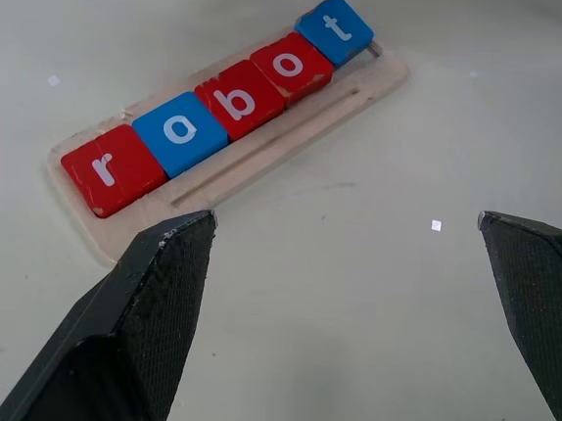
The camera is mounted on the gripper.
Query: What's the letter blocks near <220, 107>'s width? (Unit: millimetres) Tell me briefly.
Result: Width-wise, the letter blocks near <220, 107> comes in at 30 millimetres.
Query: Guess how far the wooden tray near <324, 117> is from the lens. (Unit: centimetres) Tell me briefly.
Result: The z-distance from the camera to the wooden tray near <324, 117> is 18.2 centimetres.
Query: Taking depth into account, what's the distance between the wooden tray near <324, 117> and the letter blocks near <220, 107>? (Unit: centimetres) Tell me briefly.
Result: distance from the wooden tray near <324, 117> to the letter blocks near <220, 107> is roughly 4.8 centimetres
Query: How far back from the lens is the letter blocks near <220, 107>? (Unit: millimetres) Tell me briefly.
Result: Seen from the camera, the letter blocks near <220, 107> lies at a depth of 167 millimetres.
